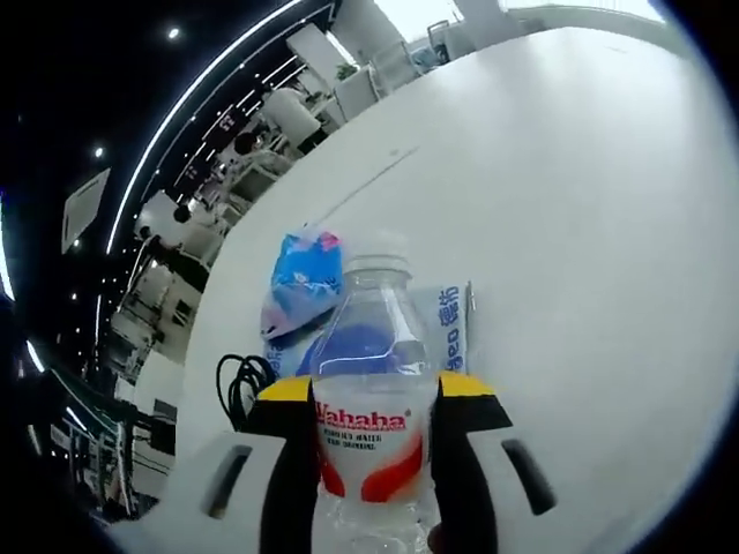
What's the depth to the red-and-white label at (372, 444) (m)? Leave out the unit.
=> 0.071
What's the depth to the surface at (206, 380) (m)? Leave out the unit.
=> 0.345
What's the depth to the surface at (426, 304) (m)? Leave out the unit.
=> 0.173
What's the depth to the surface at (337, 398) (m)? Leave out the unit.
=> 0.077
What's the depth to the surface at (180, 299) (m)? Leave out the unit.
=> 3.678
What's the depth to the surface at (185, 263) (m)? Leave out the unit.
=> 2.680
